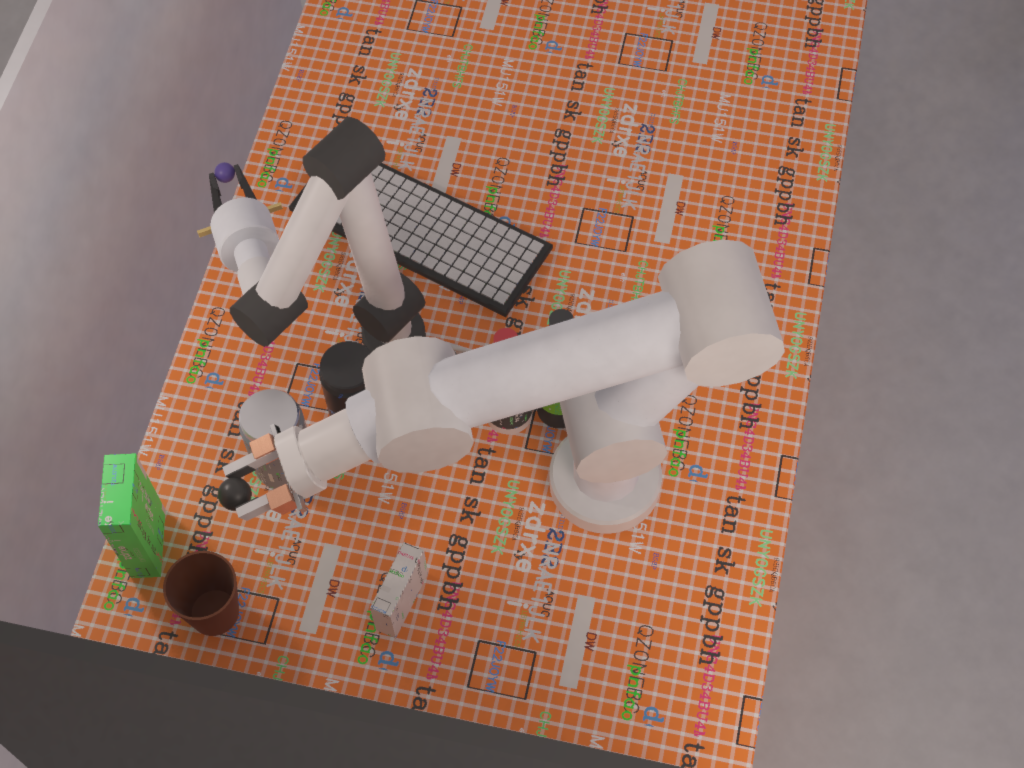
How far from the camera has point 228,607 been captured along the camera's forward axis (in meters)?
1.852

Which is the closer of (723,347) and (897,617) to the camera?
(723,347)

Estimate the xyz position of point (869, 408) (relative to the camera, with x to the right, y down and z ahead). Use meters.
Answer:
(0.683, 0.047, 2.975)

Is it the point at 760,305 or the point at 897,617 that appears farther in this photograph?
the point at 897,617

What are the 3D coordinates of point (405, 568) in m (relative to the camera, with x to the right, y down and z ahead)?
(-0.128, 0.222, 1.876)

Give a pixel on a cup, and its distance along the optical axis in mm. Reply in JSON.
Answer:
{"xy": [203, 592], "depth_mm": 1943}

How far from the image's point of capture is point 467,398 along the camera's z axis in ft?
5.661

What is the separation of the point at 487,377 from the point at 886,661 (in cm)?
132.6

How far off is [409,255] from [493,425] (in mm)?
288

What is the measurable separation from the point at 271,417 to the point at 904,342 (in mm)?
1558

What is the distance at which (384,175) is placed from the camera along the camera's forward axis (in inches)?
87.73

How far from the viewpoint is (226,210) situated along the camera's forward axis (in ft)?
6.504

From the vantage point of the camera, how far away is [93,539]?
8.754ft

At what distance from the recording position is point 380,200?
2208 millimetres

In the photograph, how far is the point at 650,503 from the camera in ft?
6.437

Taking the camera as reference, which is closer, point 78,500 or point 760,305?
point 760,305

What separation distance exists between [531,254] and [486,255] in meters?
0.063

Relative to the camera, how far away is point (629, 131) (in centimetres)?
227.9
